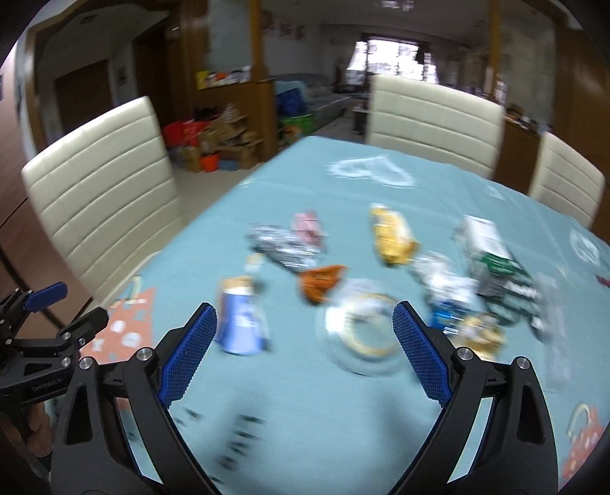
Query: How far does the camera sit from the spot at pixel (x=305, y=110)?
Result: About 2.42m.
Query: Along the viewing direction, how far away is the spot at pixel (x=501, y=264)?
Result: About 0.19m.
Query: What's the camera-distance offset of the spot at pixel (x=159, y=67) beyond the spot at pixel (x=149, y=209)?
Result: About 1.44m.
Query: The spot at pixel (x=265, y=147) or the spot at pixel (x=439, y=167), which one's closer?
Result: The spot at pixel (x=439, y=167).
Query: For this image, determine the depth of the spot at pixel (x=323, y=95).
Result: About 3.84m.
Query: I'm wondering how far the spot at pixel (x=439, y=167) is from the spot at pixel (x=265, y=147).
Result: About 1.99m.
